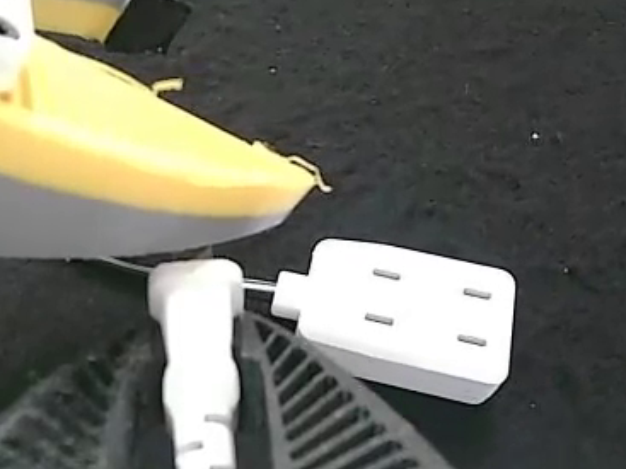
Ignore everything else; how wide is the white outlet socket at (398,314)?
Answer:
3.2cm
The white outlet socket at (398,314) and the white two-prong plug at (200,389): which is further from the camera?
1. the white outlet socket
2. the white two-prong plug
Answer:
1
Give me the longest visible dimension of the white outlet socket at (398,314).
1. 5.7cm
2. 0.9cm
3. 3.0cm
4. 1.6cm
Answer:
1
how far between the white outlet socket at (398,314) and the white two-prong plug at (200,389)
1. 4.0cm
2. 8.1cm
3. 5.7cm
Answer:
2
